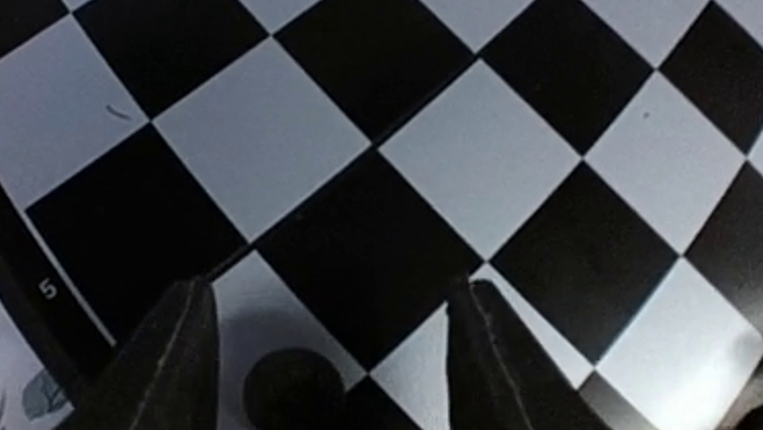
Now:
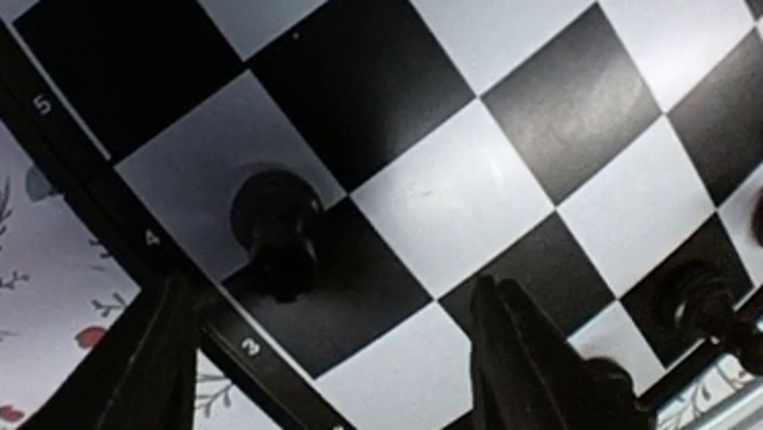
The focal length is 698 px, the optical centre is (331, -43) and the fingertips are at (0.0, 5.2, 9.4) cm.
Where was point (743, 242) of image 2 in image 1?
out of view
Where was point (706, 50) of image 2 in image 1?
[704, 190]
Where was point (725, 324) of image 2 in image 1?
out of view
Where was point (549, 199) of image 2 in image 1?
[584, 358]
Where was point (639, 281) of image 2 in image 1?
out of view
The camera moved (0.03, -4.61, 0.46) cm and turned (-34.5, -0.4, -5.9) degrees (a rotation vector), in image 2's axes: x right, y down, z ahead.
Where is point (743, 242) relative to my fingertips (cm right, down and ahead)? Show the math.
In image 1: out of view, so can't triangulate
Depth by eye ≈ 14.2 cm
Right of the camera ≈ 10.2 cm
Down from the camera ≈ 7.0 cm
Offset = (right, down, depth) − fingertips = (10.2, 7.0, 14.2) − (0.0, 5.2, 9.4) = (10.2, 1.8, 4.8) cm
Between the fingers? no
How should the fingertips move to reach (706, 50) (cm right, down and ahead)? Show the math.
In image 1: (704, 190)
Lens distortion: too large to triangulate
Depth by eye ≈ 13.8 cm
Right of the camera ≈ 8.3 cm
Down from the camera ≈ 2.0 cm
Offset = (right, down, depth) − fingertips = (8.3, 2.0, 13.8) − (0.0, 5.2, 9.4) = (8.3, -3.2, 4.4) cm
Between the fingers? no
